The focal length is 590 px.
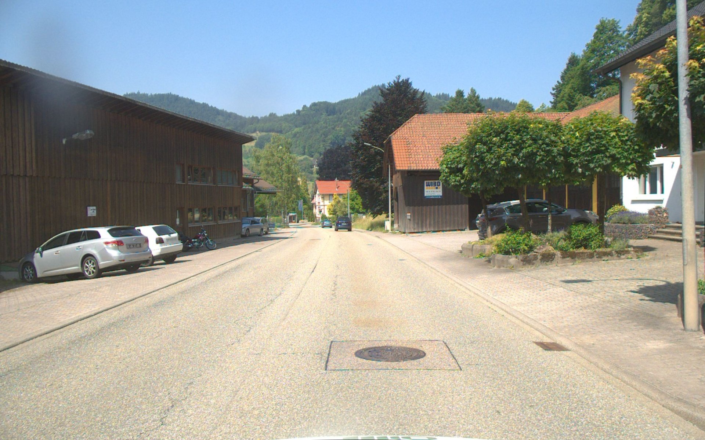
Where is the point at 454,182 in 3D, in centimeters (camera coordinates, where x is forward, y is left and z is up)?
(1965, -319, 109)

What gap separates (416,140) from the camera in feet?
149

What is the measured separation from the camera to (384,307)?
33.0ft

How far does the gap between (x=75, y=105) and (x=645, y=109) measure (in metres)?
22.9

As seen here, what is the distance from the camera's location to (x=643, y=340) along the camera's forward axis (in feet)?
23.4

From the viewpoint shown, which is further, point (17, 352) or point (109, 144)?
point (109, 144)

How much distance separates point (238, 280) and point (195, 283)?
1057 millimetres

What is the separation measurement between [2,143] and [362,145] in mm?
40688

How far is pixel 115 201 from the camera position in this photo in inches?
1081

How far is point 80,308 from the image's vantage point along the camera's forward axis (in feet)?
35.3

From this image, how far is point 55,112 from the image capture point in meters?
23.4

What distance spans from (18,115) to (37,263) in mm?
5953

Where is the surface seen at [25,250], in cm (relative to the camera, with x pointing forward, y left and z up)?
(2170, 1216, -118)

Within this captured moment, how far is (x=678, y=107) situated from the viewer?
7459mm

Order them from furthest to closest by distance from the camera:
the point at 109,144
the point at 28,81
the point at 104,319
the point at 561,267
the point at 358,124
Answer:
the point at 358,124
the point at 109,144
the point at 28,81
the point at 561,267
the point at 104,319

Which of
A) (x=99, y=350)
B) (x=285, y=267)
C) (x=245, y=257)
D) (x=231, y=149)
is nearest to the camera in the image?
(x=99, y=350)

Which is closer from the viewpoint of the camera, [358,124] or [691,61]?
[691,61]

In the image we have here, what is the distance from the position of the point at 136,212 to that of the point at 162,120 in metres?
5.10

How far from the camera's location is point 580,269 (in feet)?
46.5

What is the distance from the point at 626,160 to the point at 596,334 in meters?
8.95

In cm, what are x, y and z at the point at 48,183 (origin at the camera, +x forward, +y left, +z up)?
(2293, 1199, 123)

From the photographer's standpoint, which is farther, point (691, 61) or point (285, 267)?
point (285, 267)

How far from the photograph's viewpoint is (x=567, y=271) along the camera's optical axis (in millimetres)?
14041
